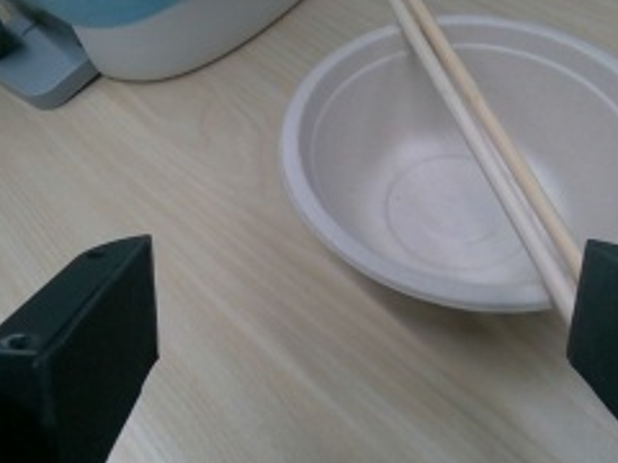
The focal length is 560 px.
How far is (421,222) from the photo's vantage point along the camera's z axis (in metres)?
0.222

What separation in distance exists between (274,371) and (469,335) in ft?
0.224

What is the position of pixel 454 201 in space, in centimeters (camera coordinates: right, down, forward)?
(5.9, -1.2, 22.7)

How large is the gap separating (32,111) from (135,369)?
0.235 meters

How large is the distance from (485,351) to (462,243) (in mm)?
44

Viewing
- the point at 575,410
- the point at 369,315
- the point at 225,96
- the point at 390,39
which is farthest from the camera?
the point at 225,96

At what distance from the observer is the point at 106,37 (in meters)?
0.257

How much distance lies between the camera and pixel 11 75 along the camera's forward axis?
27.8cm

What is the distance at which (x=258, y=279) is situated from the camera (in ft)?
0.699

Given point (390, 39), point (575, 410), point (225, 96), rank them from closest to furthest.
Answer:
point (575, 410)
point (390, 39)
point (225, 96)

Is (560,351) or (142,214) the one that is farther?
(142,214)

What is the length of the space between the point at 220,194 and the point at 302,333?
0.244 ft

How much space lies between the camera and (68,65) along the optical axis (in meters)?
0.275

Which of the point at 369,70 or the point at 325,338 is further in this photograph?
the point at 369,70

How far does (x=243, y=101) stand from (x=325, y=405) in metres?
0.153

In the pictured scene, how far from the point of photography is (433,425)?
177 millimetres

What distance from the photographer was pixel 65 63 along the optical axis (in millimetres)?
276

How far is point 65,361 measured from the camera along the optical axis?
6.6 cm

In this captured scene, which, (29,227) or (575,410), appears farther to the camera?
(29,227)

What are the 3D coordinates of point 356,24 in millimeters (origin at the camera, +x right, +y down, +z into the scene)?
(26, -112, 300)

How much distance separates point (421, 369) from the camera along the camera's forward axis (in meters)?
0.188

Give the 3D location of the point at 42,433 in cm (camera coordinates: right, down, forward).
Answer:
(-3.1, 2.3, 6.4)
